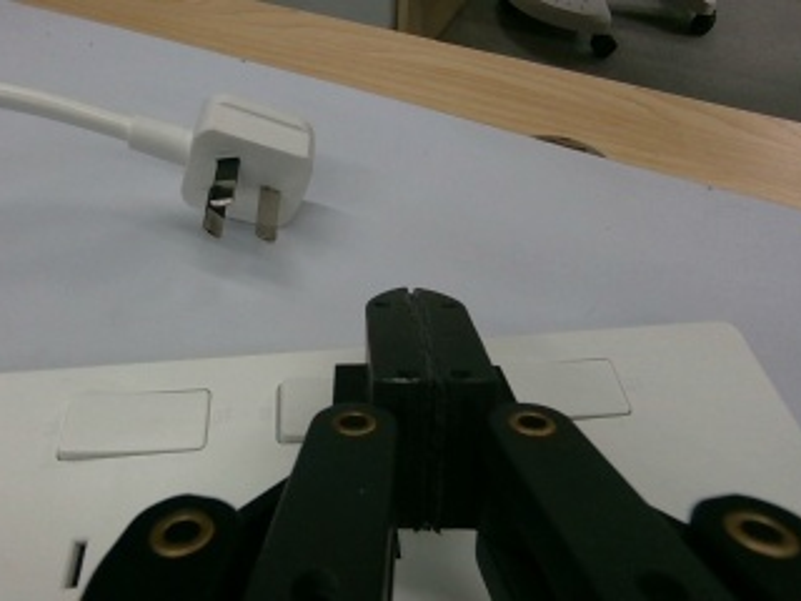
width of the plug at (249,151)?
3.6 centimetres.
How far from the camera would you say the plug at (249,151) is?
15.7 centimetres.
